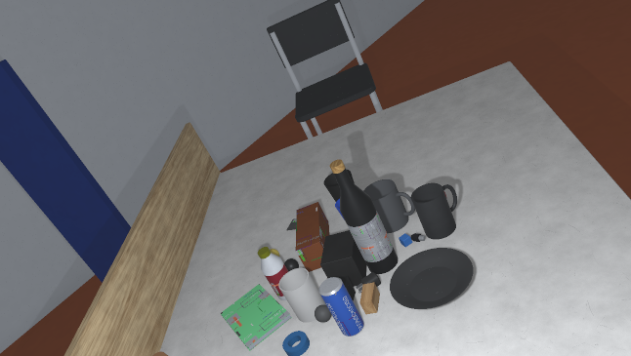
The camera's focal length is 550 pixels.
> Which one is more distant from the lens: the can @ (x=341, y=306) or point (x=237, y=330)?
point (x=237, y=330)
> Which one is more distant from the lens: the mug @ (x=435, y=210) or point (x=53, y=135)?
point (x=53, y=135)
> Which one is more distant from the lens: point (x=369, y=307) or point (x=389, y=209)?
point (x=389, y=209)
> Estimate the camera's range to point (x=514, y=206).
1.31 metres
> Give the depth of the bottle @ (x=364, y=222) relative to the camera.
1.24 metres
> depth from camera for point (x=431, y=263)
1.25 metres
